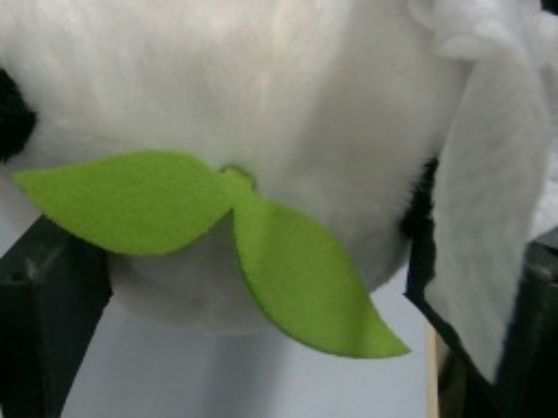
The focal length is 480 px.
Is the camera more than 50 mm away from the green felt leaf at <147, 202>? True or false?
true
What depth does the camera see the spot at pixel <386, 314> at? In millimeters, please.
229 mm
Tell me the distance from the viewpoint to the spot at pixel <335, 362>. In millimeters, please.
210 mm
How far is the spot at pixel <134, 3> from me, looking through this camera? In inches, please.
3.1 in
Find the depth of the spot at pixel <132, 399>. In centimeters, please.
18.3 cm
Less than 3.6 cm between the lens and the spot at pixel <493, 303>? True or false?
false
